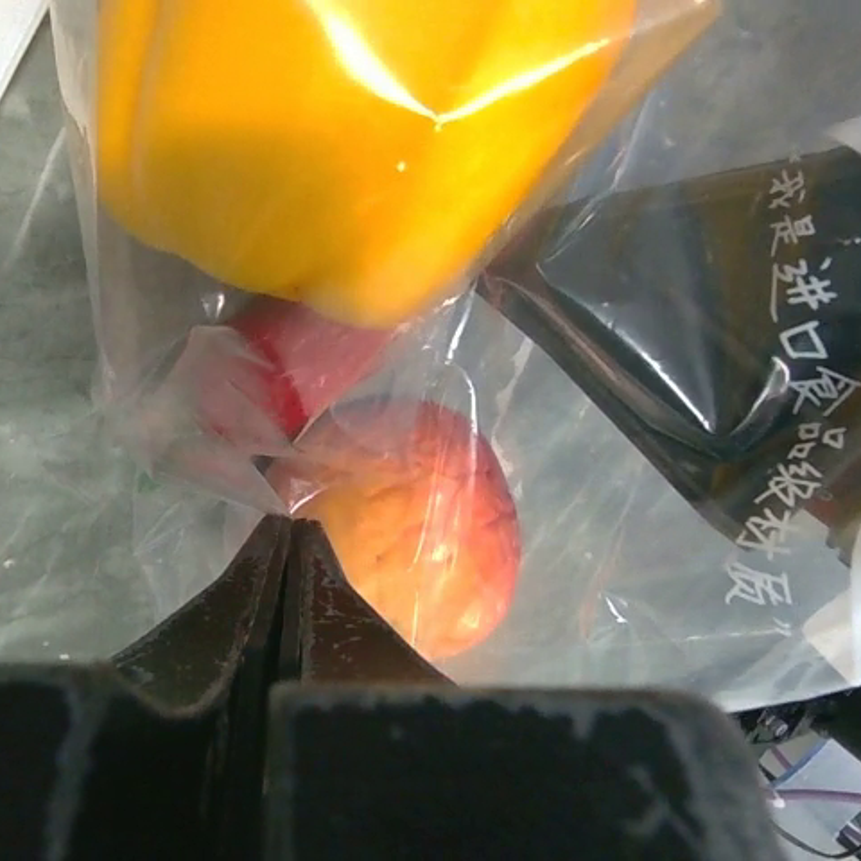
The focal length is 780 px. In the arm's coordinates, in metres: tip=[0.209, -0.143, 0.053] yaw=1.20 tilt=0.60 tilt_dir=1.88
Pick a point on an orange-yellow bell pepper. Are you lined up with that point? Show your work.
Orange-yellow bell pepper: pixel (330, 133)
Where the gripper would land, going straight down: (244, 463)
Error right in the image ≈ 0.014 m
Error up in the image ≈ 0.069 m
Image right, in the arm's axes = (cos(yaw), sin(yaw)) = (cos(1.20), sin(1.20)) = (0.362, 0.932)
Image up, in the arm's axes = (-sin(yaw), cos(yaw)) = (-0.932, 0.362)
Move = error right · image right + error up · image up = 0.014 · (0.362, 0.932) + 0.069 · (-0.932, 0.362) = (-0.059, 0.038) m
New position = tip + move = (0.209, -0.143) + (-0.059, 0.038) = (0.150, -0.105) m
Length of the move = √((-0.059)² + 0.038²) = 0.070 m
Lined up (within 0.02 m)? 0.070 ≥ 0.02, so no
